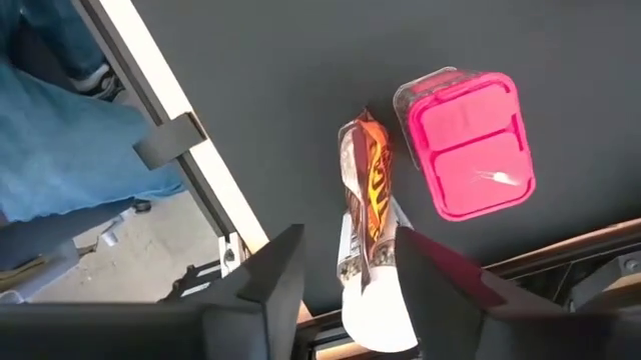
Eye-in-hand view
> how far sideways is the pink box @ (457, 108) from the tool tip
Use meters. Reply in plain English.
Relative to the jaws, the side-to-side position of the pink box @ (457, 108) is 0.050 meters to the right.
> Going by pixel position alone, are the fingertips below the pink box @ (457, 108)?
Yes.
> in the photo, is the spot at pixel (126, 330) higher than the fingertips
No.
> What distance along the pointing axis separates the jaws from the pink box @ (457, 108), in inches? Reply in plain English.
Measured along the approach axis, the fingertips are short of the pink box @ (457, 108) by 2.0 inches.
